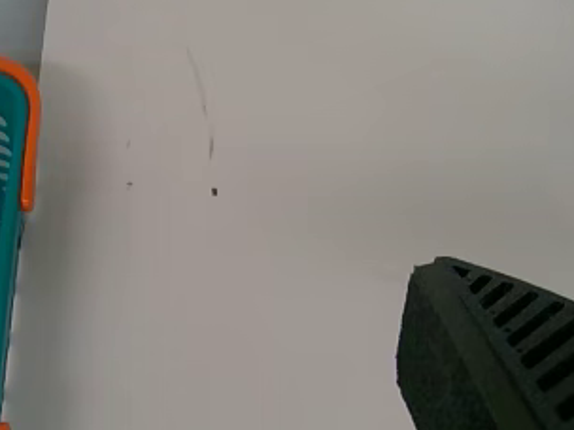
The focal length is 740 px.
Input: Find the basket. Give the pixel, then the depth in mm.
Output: (21,93), 447 mm
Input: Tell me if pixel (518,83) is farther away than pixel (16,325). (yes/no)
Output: yes
